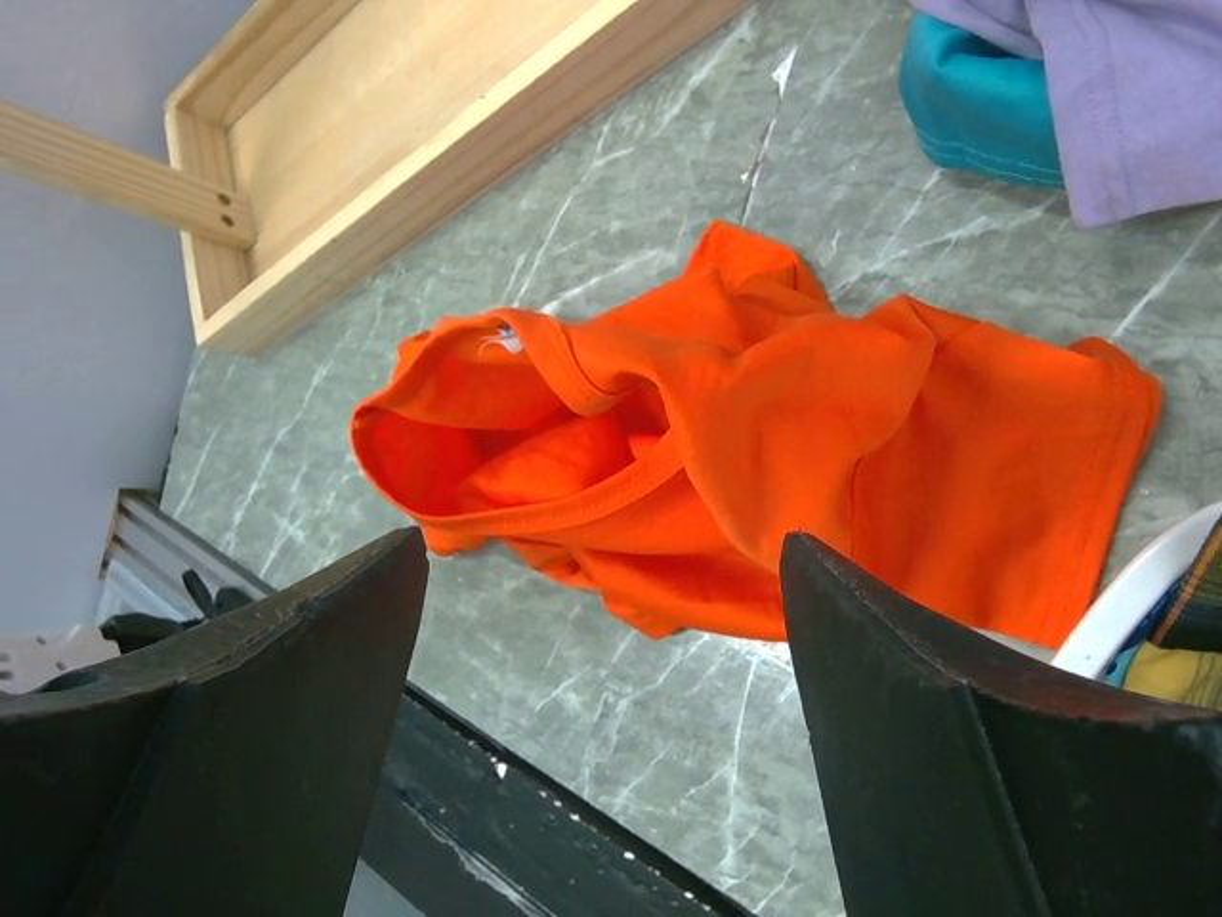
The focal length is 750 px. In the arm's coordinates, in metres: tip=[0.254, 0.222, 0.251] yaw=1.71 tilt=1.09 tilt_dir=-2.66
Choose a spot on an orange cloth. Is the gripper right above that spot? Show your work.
Orange cloth: at (999, 486)
Spot straight below the gripper: (878, 546)
Error right in the picture ≈ 0.047 m
Error up in the picture ≈ 0.025 m
Picture right, in the arm's axes = (cos(yaw), sin(yaw)) = (cos(1.71), sin(1.71)) = (-0.139, 0.990)
Picture up, in the arm's axes = (-sin(yaw), cos(yaw)) = (-0.990, -0.139)
Move = error right * picture right + error up * picture up = 0.047 * (-0.139, 0.990) + 0.025 * (-0.990, -0.139) = (-0.031, 0.043) m
New position = tip + move = (0.254, 0.222) + (-0.031, 0.043) = (0.223, 0.265) m
Distance to move = sqrt((-0.031)^2 + 0.043^2) = 0.053 m
Lined up (within 0.02 m)? 0.053 >= 0.02, so no
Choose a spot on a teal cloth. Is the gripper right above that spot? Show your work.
Teal cloth: at (978, 104)
Spot straight below the gripper: (878, 546)
Error right in the picture ≈ 0.052 m
Error up in the picture ≈ 0.169 m
Picture right, in the arm's axes = (cos(yaw), sin(yaw)) = (cos(1.71), sin(1.71)) = (-0.139, 0.990)
Picture up, in the arm's axes = (-sin(yaw), cos(yaw)) = (-0.990, -0.139)
Move = error right * picture right + error up * picture up = 0.052 * (-0.139, 0.990) + 0.169 * (-0.990, -0.139) = (-0.175, 0.028) m
New position = tip + move = (0.254, 0.222) + (-0.175, 0.028) = (0.079, 0.250) m
Distance to move = sqrt((-0.175)^2 + 0.028^2) = 0.177 m
Lined up (within 0.02 m)? 0.177 >= 0.02, so no
